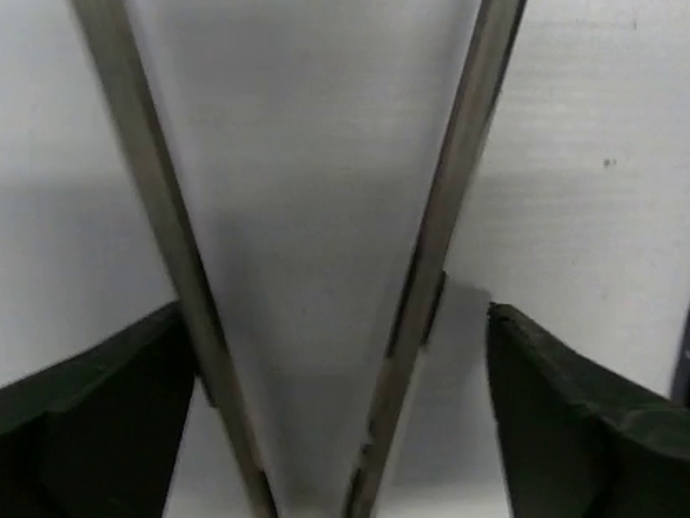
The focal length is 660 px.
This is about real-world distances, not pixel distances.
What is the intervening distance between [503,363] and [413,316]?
29 mm

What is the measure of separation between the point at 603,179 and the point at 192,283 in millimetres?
91

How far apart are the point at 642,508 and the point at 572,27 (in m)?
0.09

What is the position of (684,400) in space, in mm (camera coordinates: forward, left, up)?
(161, -85, -35)

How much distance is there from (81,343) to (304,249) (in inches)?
2.22

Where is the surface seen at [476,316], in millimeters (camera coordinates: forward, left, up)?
(150, -30, -13)

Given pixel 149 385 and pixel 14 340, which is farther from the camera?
pixel 14 340

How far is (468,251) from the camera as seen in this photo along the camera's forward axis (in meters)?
0.14

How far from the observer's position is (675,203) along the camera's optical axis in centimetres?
13.9

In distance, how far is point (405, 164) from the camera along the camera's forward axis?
0.442ft

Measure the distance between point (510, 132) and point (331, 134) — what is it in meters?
0.04

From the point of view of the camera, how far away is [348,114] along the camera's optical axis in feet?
0.43

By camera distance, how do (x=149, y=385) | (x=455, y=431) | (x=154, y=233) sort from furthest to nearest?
(x=455, y=431), (x=154, y=233), (x=149, y=385)

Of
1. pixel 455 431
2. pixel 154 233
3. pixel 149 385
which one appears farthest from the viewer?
pixel 455 431

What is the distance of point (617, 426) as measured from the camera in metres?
0.08

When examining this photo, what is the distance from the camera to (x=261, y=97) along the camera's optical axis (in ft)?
0.42

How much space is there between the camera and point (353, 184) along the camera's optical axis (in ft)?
0.45

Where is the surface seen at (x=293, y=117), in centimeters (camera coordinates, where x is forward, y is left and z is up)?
(13.0, 1.0, 2.8)

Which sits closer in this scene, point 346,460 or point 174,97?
point 174,97

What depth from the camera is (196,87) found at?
0.13 metres

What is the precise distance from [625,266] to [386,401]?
0.06 m

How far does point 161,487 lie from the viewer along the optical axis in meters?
0.13
